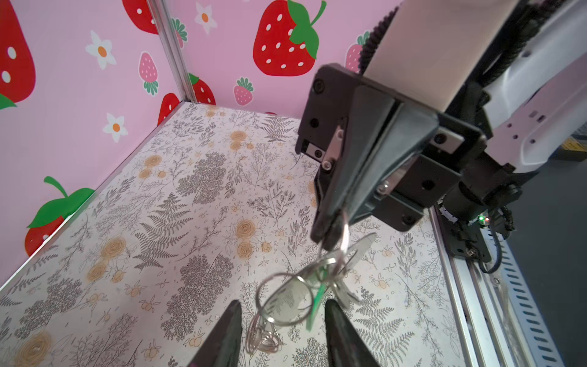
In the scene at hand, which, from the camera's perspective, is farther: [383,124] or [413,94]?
[413,94]

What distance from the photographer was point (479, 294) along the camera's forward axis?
34.8 cm

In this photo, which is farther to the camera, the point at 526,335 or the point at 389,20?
the point at 526,335

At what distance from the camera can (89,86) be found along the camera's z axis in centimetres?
43.4

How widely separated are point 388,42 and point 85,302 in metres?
0.49

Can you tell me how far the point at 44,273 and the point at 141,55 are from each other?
0.51 m

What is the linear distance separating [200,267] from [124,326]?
0.410 feet

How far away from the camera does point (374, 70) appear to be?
0.13 metres

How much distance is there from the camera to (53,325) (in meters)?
0.30

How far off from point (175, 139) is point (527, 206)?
857 millimetres

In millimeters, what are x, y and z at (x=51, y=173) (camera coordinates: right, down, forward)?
(-448, -36, 394)

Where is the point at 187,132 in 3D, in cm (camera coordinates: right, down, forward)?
(-27.6, -15.7, 57.9)

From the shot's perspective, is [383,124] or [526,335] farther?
[526,335]

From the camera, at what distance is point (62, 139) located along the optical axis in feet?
1.32

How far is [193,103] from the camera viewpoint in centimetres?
66.8

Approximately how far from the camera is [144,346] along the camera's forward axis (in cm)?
29.3

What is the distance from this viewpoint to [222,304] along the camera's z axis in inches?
12.92
